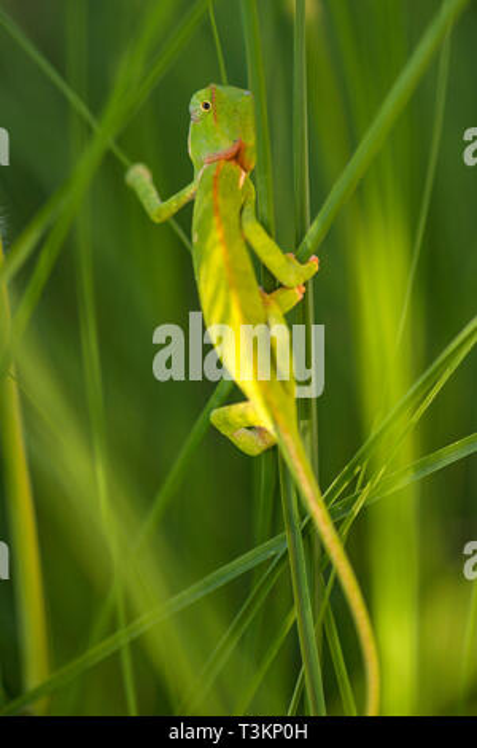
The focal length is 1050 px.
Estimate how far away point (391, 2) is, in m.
0.30
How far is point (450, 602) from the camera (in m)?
0.36
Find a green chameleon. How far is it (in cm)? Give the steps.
Location: (252, 304)
Edge pixels: (194, 94), (371, 710)
Span in pixels = √((371 - 194)² + (710 - 94)²) = 641 px
Real span ≈ 17.0 cm
Depth = focal length × real span / span in pixels = 1050 × 17.0 / 641 = 27.8 cm
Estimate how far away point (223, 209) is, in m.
0.28
